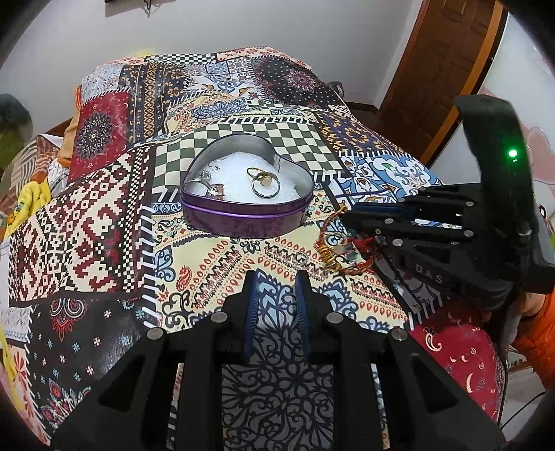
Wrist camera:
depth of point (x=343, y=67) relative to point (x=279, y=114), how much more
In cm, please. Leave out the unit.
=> 109.0
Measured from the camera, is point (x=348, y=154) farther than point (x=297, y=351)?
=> yes
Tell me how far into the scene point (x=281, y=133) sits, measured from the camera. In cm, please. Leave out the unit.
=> 24.7
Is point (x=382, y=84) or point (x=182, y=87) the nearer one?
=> point (x=182, y=87)
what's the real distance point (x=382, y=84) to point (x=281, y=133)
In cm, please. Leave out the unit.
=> 214.2
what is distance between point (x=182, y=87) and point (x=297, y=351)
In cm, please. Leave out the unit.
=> 53.6
